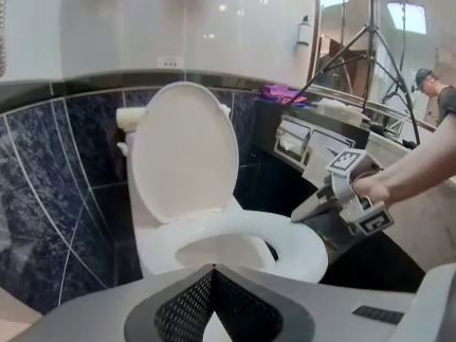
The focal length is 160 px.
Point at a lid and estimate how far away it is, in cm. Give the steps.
Pixel: (185, 147)
Edge pixels: (131, 161), (235, 139)
Size in the image = √((235 - 131)² + (161 - 139)²) = 106 px
Real size ≈ 34.0 cm
Distance = focal length · real size / size in the image = 160 · 34.0 / 106 = 51.3 cm
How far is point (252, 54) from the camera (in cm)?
59.2
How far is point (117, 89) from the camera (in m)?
0.491
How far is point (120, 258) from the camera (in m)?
0.809
